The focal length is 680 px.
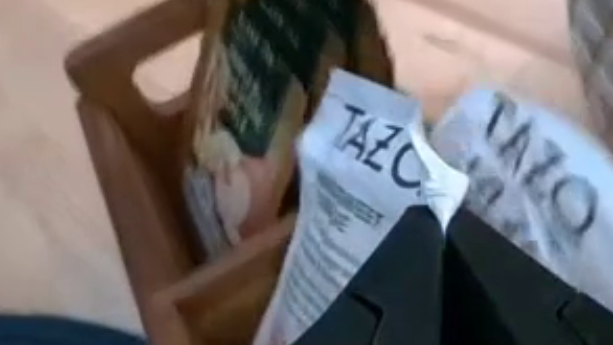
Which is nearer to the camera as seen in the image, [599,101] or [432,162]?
[432,162]

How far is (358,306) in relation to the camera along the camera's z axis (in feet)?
0.234

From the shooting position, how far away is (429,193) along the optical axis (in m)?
0.111

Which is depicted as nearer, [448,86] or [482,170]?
[482,170]

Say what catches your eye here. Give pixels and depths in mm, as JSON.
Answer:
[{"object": "white Tazo sachet", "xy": [354, 231], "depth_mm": 123}]

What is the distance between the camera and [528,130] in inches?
4.73

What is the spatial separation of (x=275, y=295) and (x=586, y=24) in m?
0.098

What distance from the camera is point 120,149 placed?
19.3cm

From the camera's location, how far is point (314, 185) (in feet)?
0.435

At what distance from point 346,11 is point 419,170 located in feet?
0.178

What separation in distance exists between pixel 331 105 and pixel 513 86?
10.5 centimetres

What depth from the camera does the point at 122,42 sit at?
0.194m

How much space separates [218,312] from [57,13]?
0.245m

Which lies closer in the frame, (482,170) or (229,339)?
(482,170)

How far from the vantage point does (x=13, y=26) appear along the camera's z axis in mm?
356

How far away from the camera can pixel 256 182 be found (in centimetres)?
17.3

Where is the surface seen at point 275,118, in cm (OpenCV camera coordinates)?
(-0.7, -1.3, 16.6)

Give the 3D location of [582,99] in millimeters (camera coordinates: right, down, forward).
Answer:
(89, -23, 207)
